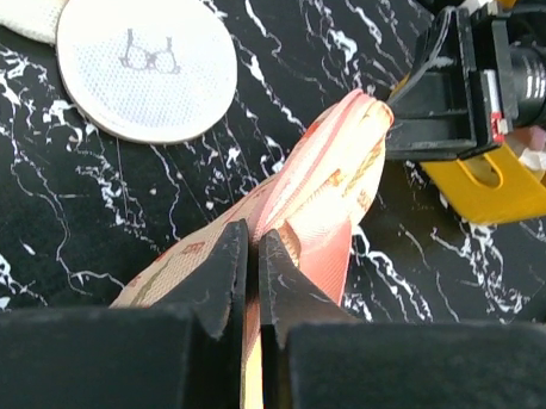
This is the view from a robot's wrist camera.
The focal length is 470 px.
Query: How far back from the lens is pixel x=4, y=107? Use a full sentence.
Result: In camera coordinates, pixel x=4, y=107 has a depth of 35.6 centimeters.
Query: how far away is pixel x=543, y=191 from the camera in this shot
Use a full sentence.
Result: The camera sees pixel x=543, y=191 at a depth of 40.4 centimeters.
Query: Need depth of pixel x=292, y=105 from the camera. Use a full sentence.
Result: The distance between the lens and pixel x=292, y=105 is 46.8 centimeters.
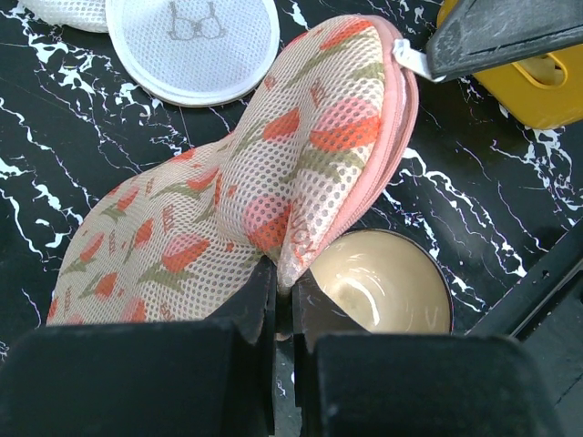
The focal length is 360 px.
Query: How far back from the lens is pixel x=85, y=270? Use a full sentence.
Result: In camera coordinates, pixel x=85, y=270 has a depth of 23.8 centimeters.
Query: how far away is pixel x=565, y=407 from the camera in this shot
Use a full sentence.
Result: The camera sees pixel x=565, y=407 at a depth of 33.7 centimeters.
Query: Need depth of pixel x=104, y=276 from the camera. Use a full sentence.
Result: The distance between the lens and pixel x=104, y=276 is 21.3 centimeters.
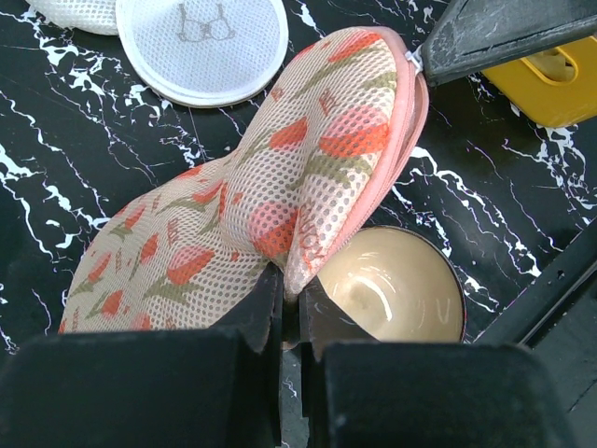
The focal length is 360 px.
Query: How far back from the lens is pixel x=138, y=146? Use a full sentence.
Result: In camera coordinates, pixel x=138, y=146 has a depth of 33.5 centimeters.
Query: how far away is pixel x=386, y=115 from the camera in this shot
Use a full sentence.
Result: The camera sees pixel x=386, y=115 at a depth of 12.0 centimeters.
Query: Need depth of pixel x=582, y=346 from the camera. Use a full sentence.
Result: The distance between the lens and pixel x=582, y=346 is 35.0 centimeters.
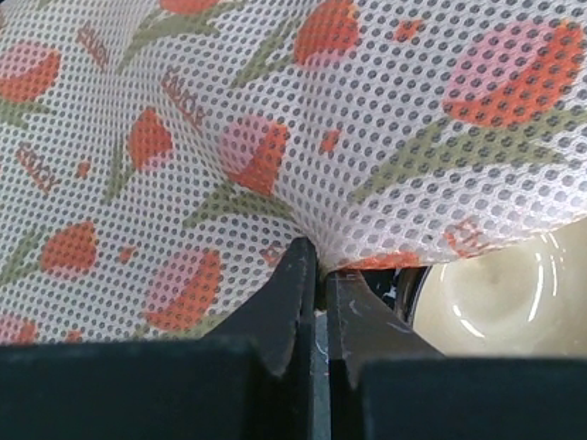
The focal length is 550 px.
Query: How far back from the lens is pixel x=481, y=385? Use a full sentence.
Result: In camera coordinates, pixel x=481, y=385 has a depth of 3.3 centimeters.
Query: how far away is pixel x=19, y=34 from the camera in this shot
Use a full sentence.
Result: The camera sees pixel x=19, y=34 at a depth of 20.2 centimeters.
Query: Need depth of pixel x=263, y=171 from the camera. Use a full sentence.
Result: The distance between the lens and pixel x=263, y=171 is 13.9 centimeters.
